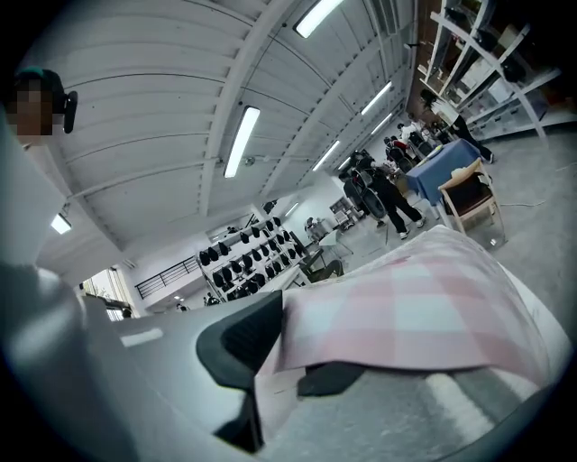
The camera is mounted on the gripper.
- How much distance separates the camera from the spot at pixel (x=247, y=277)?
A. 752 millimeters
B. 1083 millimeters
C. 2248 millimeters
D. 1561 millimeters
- C. 2248 millimeters
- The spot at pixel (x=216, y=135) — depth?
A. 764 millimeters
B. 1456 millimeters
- B. 1456 millimeters
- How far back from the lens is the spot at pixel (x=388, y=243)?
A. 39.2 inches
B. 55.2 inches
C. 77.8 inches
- C. 77.8 inches
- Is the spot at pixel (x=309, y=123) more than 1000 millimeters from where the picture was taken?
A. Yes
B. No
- A. Yes
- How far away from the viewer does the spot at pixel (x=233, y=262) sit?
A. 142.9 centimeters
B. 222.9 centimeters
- B. 222.9 centimeters
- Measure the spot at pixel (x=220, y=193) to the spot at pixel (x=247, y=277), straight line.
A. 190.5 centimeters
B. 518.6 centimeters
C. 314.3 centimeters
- A. 190.5 centimeters
